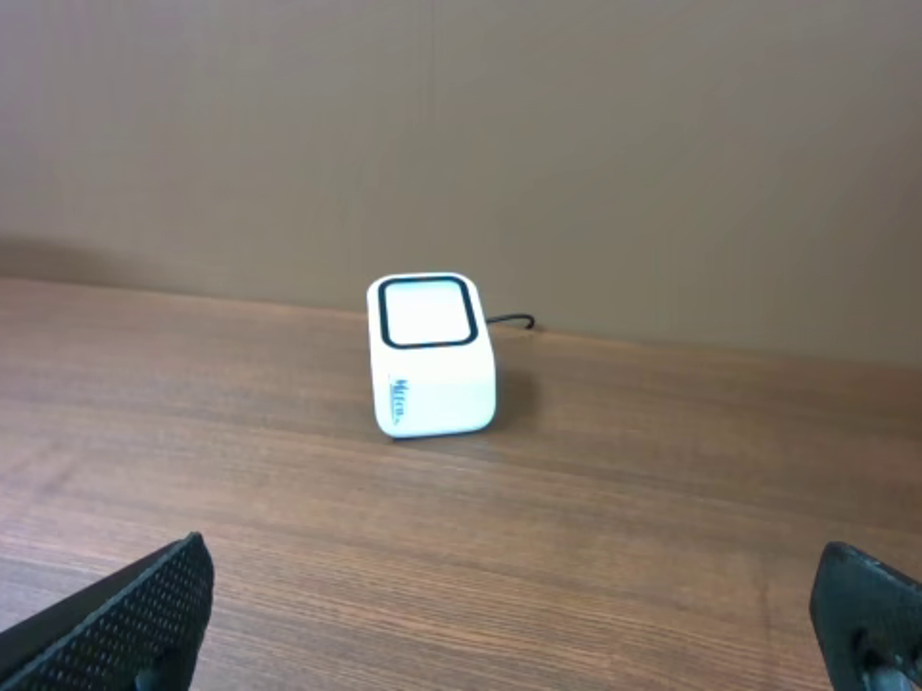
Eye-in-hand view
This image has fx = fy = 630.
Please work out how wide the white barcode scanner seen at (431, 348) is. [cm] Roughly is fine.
9 centimeters.
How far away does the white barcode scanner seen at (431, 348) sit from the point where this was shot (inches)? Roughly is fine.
18 inches.
